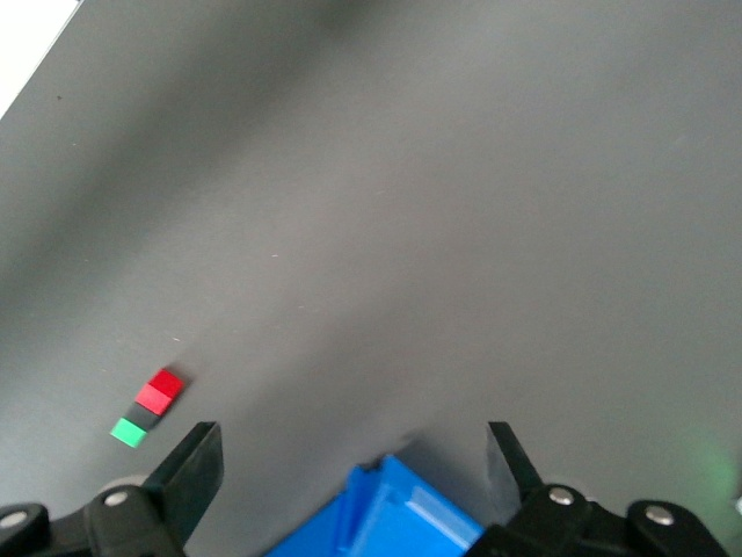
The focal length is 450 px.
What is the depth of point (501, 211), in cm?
49.5
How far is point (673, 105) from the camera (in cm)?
45.1
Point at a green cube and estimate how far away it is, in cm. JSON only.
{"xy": [130, 434], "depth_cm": 58.4}
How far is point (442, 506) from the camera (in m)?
0.590
